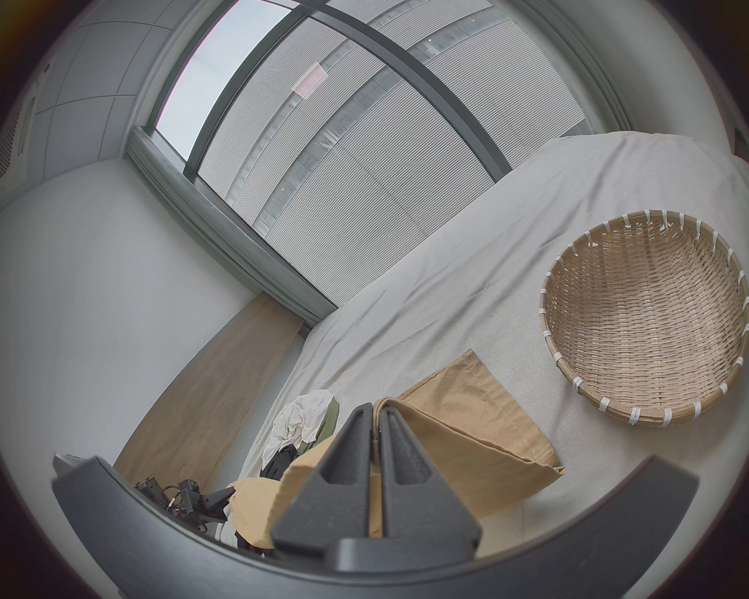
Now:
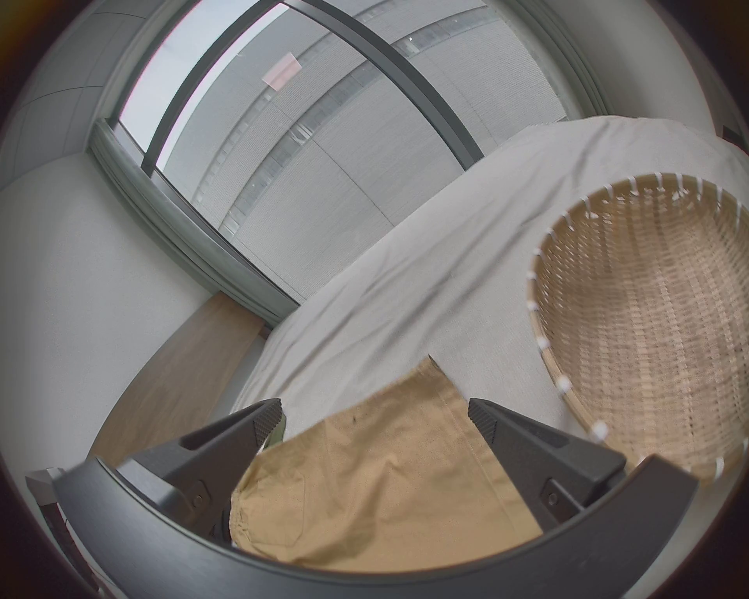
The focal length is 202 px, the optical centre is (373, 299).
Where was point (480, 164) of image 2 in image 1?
[508, 178]
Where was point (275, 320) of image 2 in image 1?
[314, 320]
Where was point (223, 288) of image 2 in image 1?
[266, 289]
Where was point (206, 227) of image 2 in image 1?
[249, 232]
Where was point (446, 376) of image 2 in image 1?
[483, 363]
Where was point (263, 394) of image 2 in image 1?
[311, 385]
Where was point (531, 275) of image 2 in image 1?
[543, 291]
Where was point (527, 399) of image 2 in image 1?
[541, 377]
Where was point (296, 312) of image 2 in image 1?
[335, 314]
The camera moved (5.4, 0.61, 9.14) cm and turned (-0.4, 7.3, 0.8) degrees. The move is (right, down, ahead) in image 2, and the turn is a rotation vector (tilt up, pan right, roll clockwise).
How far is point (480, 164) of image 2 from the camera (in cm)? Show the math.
Match in image 1: (508, 178)
Lens distortion: too large to triangulate
Depth ≈ 71.4 cm
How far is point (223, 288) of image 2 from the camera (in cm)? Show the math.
Match in image 1: (266, 289)
Lens distortion: too large to triangulate
Depth ≈ 112.7 cm
